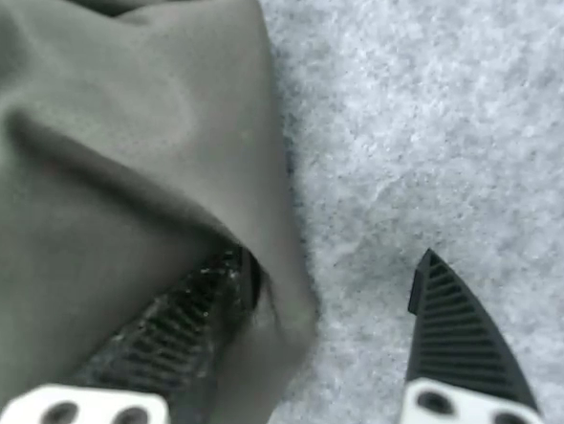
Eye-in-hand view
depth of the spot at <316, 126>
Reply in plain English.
Close to 0.109 metres.
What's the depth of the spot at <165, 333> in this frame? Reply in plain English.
It's 0.095 metres away.
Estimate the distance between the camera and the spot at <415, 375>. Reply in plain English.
The depth is 0.084 metres.
